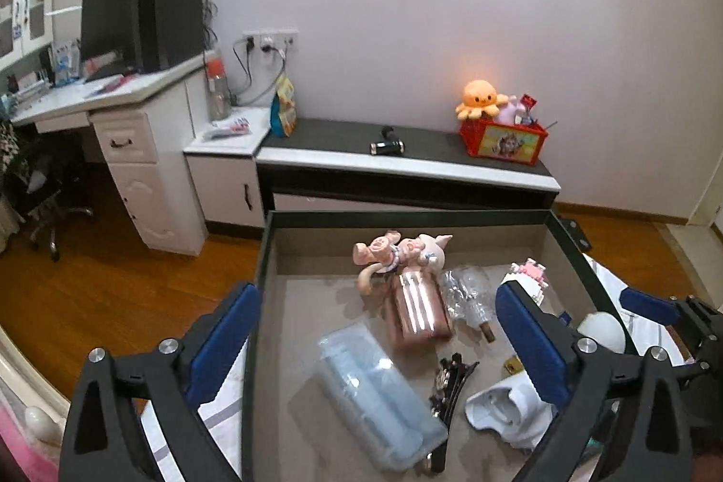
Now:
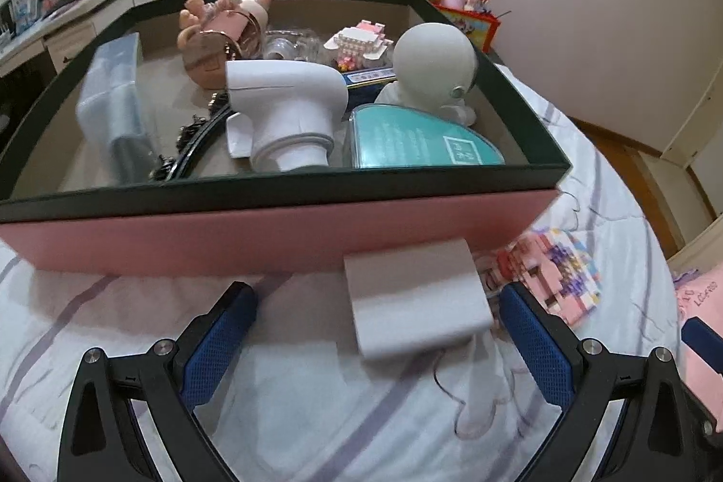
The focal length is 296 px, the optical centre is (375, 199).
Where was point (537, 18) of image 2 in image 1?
[575, 118]
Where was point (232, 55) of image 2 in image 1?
[445, 328]
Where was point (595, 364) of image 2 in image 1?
on the gripper
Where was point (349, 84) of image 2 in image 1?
hidden
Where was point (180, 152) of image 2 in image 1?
hidden
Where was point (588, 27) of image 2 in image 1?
[620, 118]
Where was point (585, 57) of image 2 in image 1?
[617, 148]
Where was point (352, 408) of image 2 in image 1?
out of view
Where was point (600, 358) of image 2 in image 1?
on the gripper
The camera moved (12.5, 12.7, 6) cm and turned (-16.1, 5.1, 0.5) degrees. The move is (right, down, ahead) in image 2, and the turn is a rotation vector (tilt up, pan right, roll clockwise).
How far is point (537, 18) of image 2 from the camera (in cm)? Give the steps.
In image 1: (575, 118)
Lens distortion: too large to triangulate
Depth by eye ≈ 108.2 cm
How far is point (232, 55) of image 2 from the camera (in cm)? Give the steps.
In image 1: (445, 328)
Lens distortion: too large to triangulate
Depth by eye ≈ 15.8 cm
